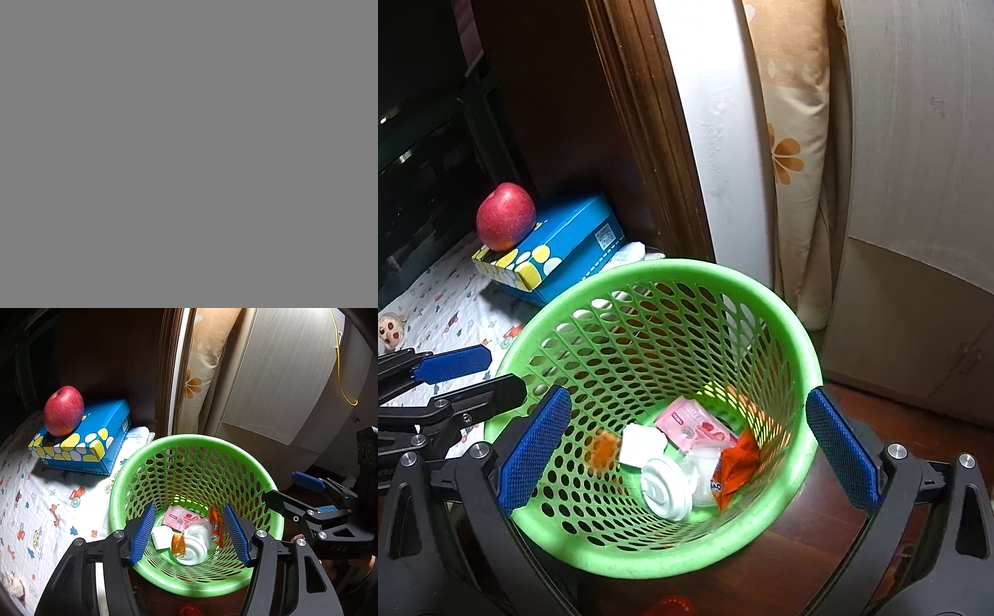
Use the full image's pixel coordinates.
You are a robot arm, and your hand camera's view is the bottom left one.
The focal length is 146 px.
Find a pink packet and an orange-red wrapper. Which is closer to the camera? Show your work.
Pink packet: pixel (180, 517), depth ~ 39.4 cm
Orange-red wrapper: pixel (216, 530), depth ~ 34.1 cm
Comparison: 34.1 < 39.4
Closer: orange-red wrapper
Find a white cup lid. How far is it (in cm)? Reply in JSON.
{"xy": [195, 547], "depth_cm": 30.7}
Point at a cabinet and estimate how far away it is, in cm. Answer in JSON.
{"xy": [279, 379], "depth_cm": 36.2}
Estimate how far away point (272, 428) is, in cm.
52.7
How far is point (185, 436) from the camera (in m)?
0.27
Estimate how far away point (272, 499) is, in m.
0.12
